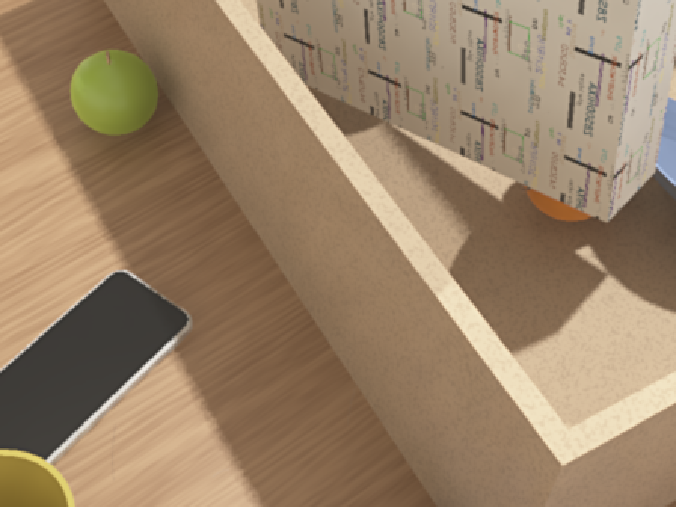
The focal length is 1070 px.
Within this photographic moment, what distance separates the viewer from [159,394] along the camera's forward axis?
652 mm

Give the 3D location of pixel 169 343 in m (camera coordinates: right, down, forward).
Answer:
(-0.104, 0.056, 0.665)

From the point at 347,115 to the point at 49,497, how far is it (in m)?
0.37

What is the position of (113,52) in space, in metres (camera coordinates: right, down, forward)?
(-0.157, -0.141, 0.755)

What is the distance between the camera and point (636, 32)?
1.782ft

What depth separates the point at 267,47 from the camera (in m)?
0.59

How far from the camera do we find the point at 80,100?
74.5 centimetres

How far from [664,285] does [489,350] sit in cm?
27.7

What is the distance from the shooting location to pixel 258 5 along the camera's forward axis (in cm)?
73.9

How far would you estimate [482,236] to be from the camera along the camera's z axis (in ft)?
2.39

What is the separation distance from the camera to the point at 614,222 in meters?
0.74

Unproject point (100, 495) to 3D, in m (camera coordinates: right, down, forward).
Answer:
(-0.135, 0.138, 0.611)

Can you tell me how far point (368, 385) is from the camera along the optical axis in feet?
2.09

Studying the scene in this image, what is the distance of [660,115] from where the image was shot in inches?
24.62

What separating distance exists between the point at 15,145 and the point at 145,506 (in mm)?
300
